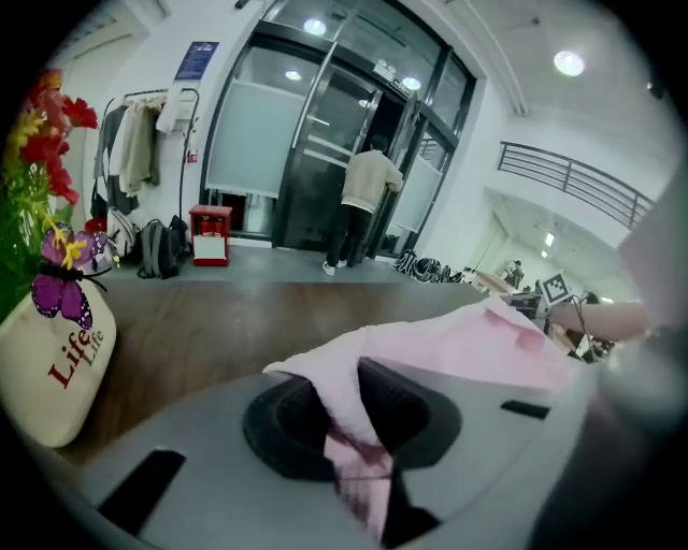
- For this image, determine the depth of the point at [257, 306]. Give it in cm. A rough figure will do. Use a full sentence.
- From the lens, the point at [257, 306] is about 16 centimeters away.
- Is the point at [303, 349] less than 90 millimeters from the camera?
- No
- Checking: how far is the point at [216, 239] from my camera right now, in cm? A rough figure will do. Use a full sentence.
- From the viewpoint of this photo, the point at [216, 239] is 119 centimeters away.
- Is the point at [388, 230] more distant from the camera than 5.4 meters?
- No
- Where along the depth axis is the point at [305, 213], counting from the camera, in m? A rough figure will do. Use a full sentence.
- Looking through the camera, the point at [305, 213] is about 1.99 meters away.
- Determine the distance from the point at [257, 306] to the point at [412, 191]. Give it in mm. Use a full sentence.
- The real-world distance between the point at [257, 306] and the point at [412, 191] is approximately 3009 millimeters.
